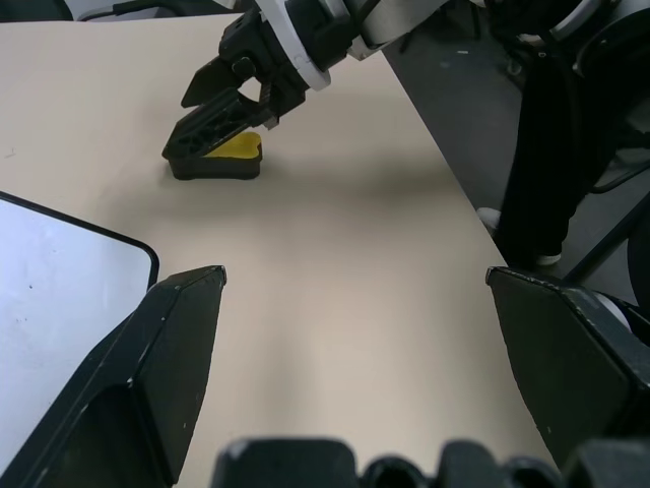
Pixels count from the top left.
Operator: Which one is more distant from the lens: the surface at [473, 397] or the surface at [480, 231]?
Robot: The surface at [480, 231] is deeper.
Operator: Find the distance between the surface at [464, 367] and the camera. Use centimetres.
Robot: Its depth is about 22.0 cm.
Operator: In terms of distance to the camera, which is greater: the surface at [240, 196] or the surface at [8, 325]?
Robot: The surface at [240, 196], by depth.
